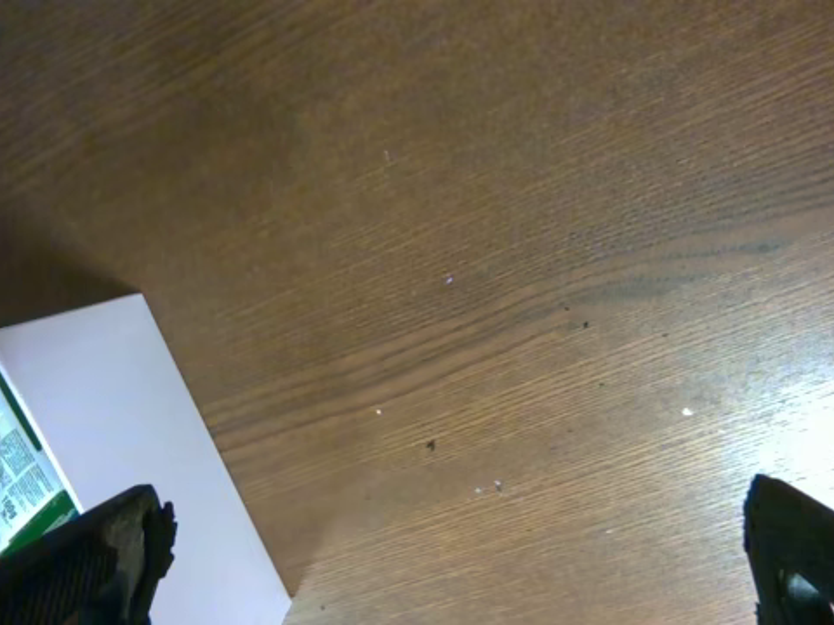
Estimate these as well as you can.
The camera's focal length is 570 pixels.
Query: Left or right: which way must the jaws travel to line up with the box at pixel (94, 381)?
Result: Left
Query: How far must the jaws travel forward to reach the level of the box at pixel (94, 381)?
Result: 12.7 centimetres
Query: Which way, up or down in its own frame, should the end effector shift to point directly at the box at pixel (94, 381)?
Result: Down
